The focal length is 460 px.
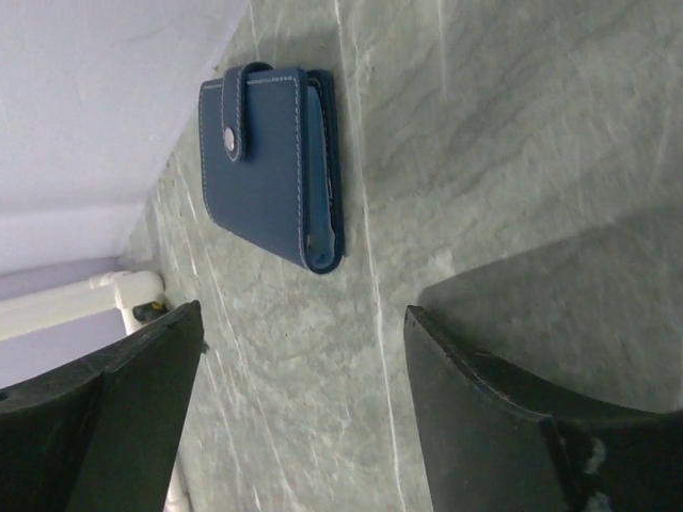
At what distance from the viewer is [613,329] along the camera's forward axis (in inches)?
4.00

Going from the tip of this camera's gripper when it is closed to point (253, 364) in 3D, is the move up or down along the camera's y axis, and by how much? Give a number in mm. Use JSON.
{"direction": "down", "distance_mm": 53}

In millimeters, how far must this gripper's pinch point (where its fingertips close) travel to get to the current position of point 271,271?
100

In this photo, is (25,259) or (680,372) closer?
(680,372)

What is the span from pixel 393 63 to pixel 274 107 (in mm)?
51

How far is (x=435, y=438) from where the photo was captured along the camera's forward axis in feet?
0.35

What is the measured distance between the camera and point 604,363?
0.10 m

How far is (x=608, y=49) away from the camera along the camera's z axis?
0.09m

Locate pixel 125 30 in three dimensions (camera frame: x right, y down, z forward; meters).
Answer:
(-0.099, -0.103, 0.205)

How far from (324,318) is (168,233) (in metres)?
0.27

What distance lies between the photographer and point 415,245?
0.15 m

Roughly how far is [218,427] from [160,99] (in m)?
0.29

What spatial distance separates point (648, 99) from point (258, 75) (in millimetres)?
132

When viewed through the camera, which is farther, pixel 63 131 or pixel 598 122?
pixel 63 131

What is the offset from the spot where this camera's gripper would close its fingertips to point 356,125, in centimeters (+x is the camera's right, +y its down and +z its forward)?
(1.8, -6.3, 1.0)

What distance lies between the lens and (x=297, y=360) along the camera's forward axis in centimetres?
24.3

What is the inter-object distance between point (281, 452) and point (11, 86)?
10.12 inches

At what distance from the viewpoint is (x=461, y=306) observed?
0.450ft

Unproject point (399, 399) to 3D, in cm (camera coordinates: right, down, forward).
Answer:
(2.1, 5.3, 17.3)

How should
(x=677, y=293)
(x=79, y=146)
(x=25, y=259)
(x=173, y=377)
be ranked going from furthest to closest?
1. (x=25, y=259)
2. (x=79, y=146)
3. (x=173, y=377)
4. (x=677, y=293)

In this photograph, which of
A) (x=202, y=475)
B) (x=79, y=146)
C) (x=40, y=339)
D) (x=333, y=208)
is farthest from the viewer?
(x=40, y=339)

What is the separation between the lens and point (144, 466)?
98 millimetres

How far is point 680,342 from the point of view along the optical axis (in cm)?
9.2

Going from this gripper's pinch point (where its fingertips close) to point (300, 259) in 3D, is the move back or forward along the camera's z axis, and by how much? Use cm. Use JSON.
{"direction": "forward", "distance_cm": 3.0}

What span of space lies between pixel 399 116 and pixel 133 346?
9.8 centimetres

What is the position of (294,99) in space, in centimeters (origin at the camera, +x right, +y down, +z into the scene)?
(-1.7, -5.4, 15.9)

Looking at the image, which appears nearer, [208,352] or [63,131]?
[63,131]
